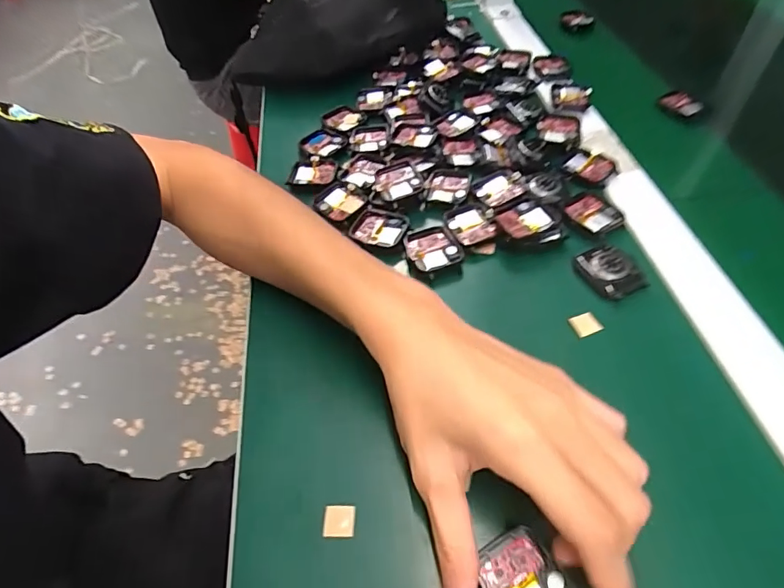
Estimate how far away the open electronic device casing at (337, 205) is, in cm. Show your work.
Edge pixels: (355, 186), (326, 218)
Actual size ≈ 3.8 cm
Apparent size = sqrt((355 - 326)^2 + (218 - 186)^2) = 43 px
Focal length ≈ 470 px
Distance = focal length * actual size / apparent size = 470 * 3.8 / 43 = 41.5 cm
